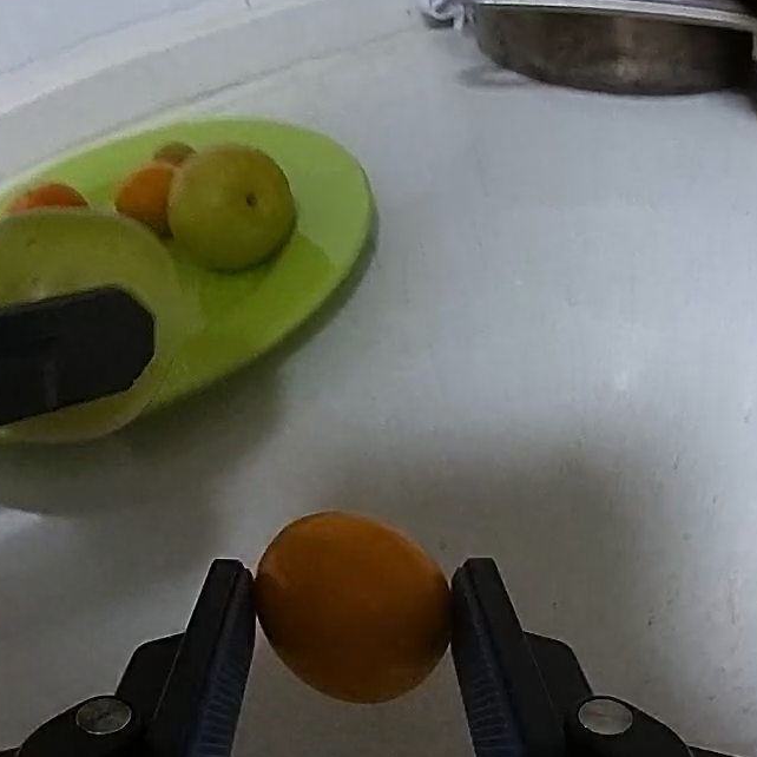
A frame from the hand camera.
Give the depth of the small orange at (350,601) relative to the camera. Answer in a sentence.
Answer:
I'd say 10.9cm.
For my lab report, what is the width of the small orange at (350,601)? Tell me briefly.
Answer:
Probably around 3.4cm.
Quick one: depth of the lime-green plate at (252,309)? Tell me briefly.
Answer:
Close to 25.1cm.
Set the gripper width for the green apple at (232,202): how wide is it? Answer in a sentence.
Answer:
It measures about 4.8cm.
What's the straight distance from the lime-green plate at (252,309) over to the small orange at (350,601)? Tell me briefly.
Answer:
~15.8cm
